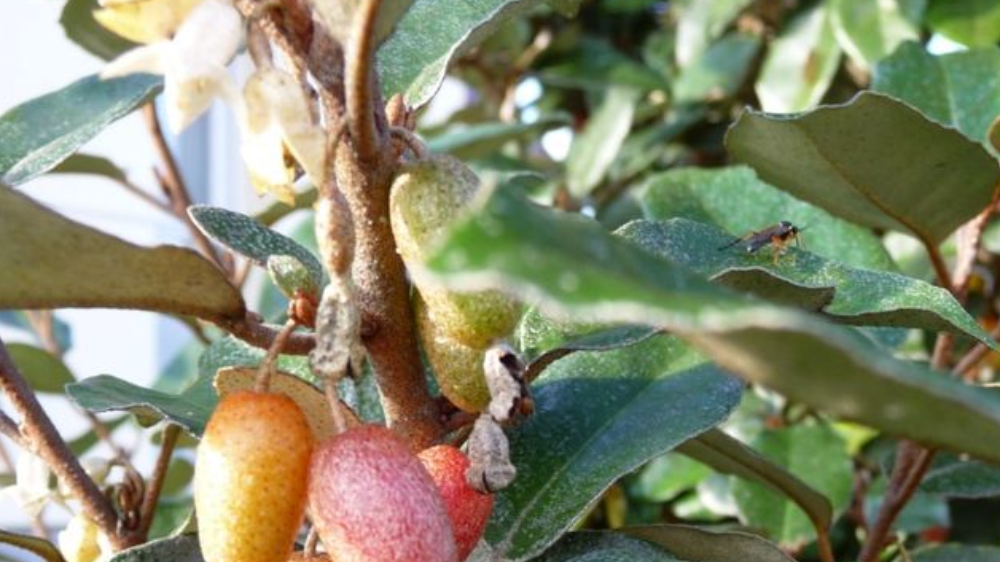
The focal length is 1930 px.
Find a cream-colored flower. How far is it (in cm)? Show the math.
Location: (190, 61)
Endpoints: (164, 85), (242, 18)
Size in pixels = √((242 - 164)² + (85 - 18)²) = 103 px
Real size ≈ 1.0 cm
Depth = focal length × real size / size in pixels = 1930 × 1.0 / 103 = 18.7 cm
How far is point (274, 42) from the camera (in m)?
0.198
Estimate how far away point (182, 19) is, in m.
0.191
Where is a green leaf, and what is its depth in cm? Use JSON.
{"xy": [789, 352], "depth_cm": 15.1}
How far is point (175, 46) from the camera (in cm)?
18.7
